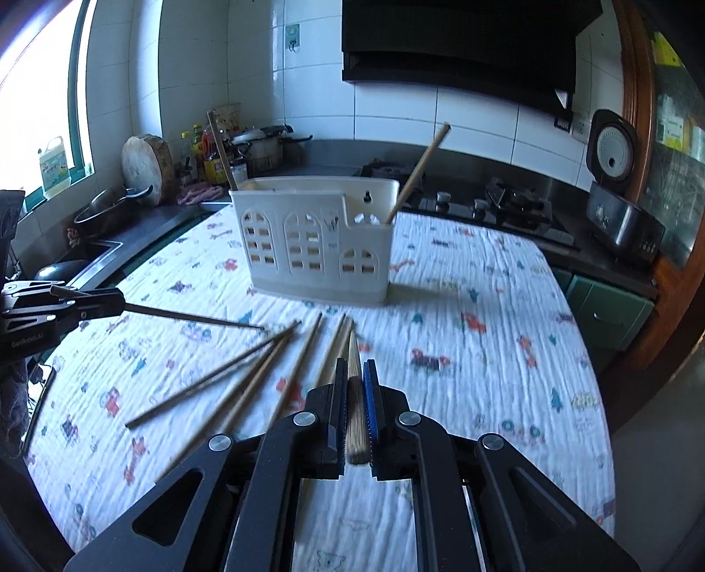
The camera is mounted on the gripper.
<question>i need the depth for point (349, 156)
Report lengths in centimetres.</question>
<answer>~103.2 centimetres</answer>
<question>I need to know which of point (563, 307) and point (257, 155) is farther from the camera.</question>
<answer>point (257, 155)</answer>
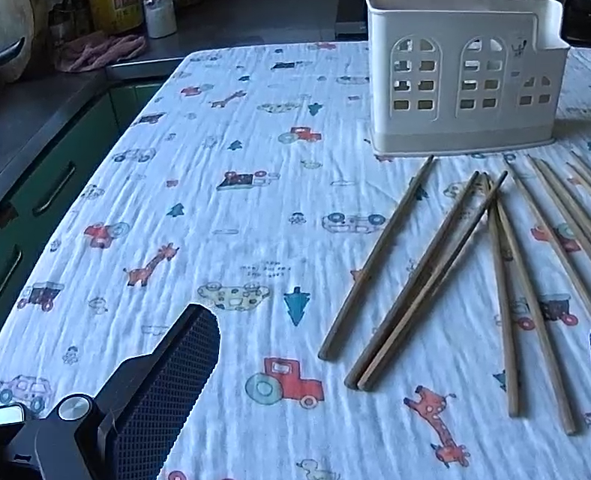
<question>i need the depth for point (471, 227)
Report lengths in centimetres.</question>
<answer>~33.0 centimetres</answer>
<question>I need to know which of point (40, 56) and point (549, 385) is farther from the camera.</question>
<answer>point (40, 56)</answer>
